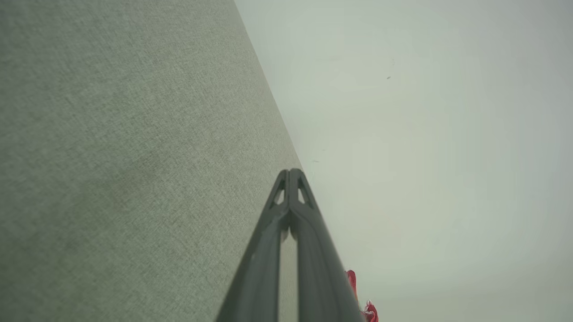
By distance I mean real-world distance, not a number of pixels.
### Distance, the spot at pixel <152, 107> to the spot at pixel <426, 12>?
59.8cm

### What distance is the spot at pixel <469, 256> from the camera at?
80.6cm

### How far off is the spot at pixel <487, 171> from whoever took this picture?
62.5cm

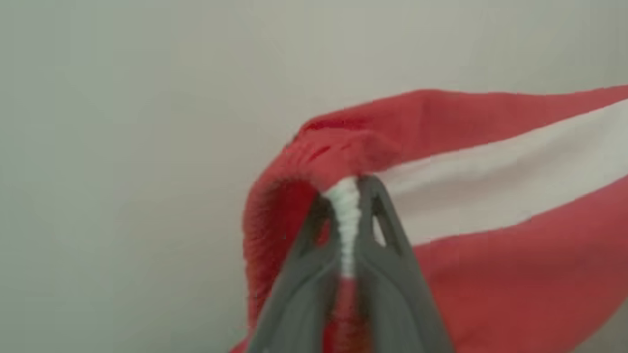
### Distance, the spot at pixel <13, 45> to the spot at pixel <423, 13>?
28.8cm

### What distance is the spot at pixel <318, 29> from the camera at?
32.1cm

### How far off is the spot at pixel <78, 19> from whoever took this picture?
24.8cm

